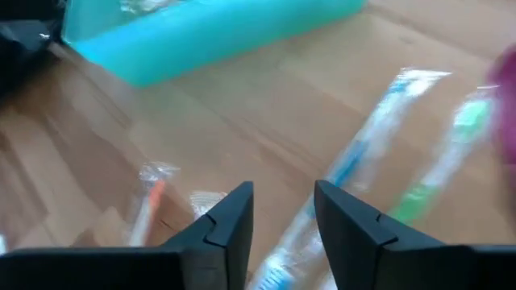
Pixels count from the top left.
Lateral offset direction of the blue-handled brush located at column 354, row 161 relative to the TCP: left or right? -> Right
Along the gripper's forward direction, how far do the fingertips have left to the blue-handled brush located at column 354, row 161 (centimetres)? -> 7.0cm
